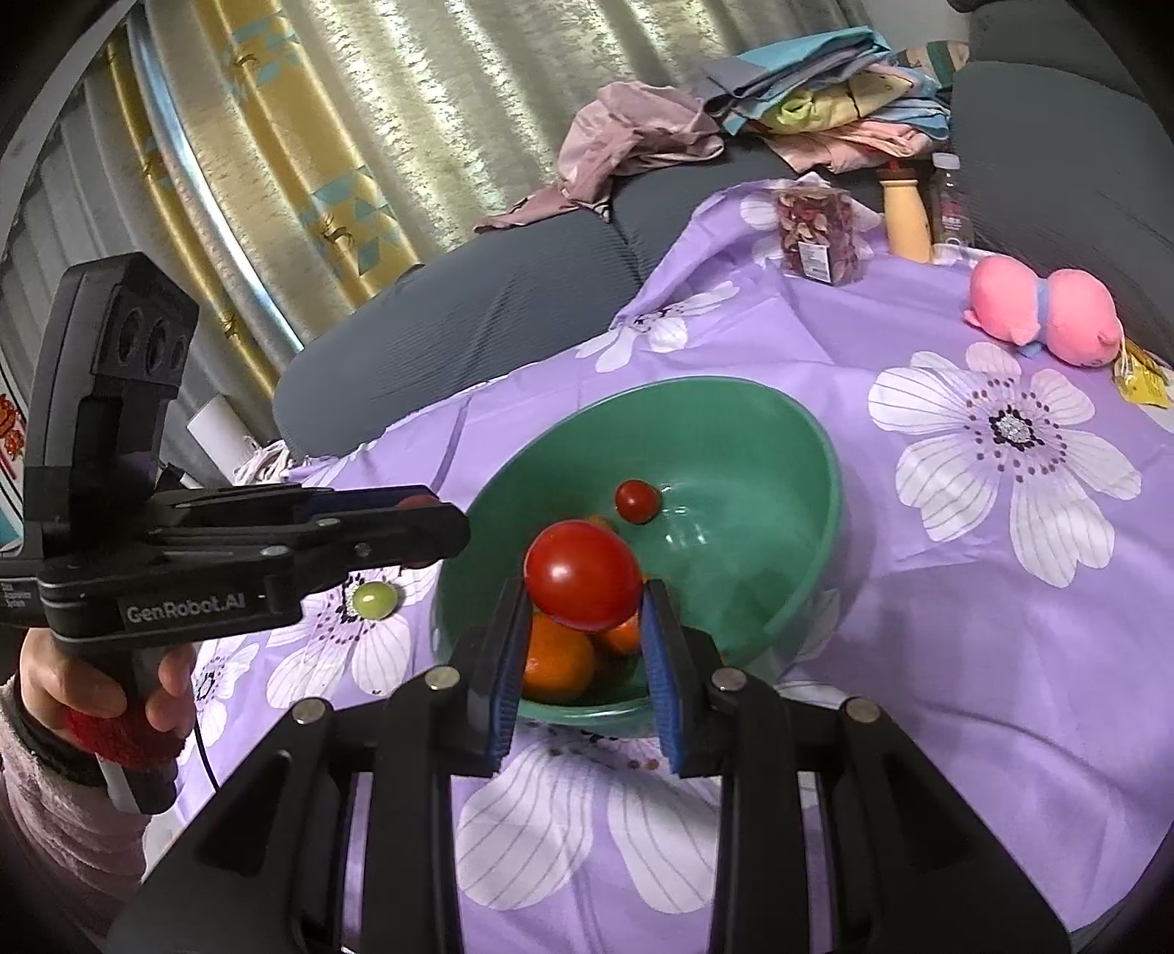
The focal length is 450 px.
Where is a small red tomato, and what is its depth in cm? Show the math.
Location: (637, 501)
Edge pixels: (615, 499), (661, 505)
Span in pixels = sqrt((661 - 615)^2 + (505 - 499)^2) = 46 px
Actual span: about 3.0 cm
Depth = focal length * actual span / span in pixels = 450 * 3.0 / 46 = 29.3 cm
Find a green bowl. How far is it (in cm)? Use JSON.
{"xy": [739, 541], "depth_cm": 24.7}
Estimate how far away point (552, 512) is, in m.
0.297
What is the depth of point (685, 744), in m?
0.065
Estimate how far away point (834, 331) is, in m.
0.374
